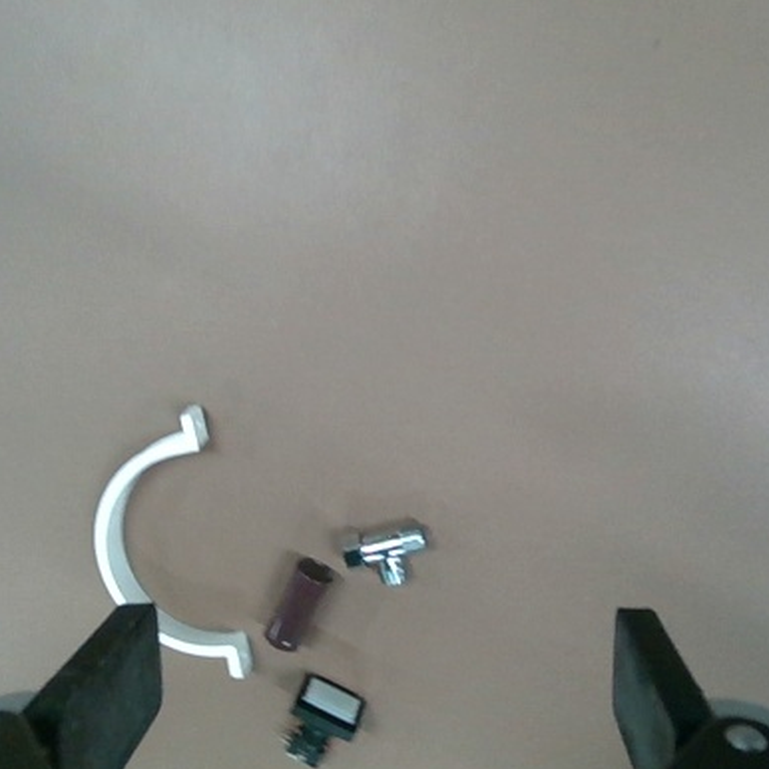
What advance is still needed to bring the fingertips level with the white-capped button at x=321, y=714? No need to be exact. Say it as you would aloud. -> three hundred sixty-seven millimetres
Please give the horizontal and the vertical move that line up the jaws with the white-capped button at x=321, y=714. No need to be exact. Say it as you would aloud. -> left by seventy-one millimetres, then down by two hundred twenty-five millimetres
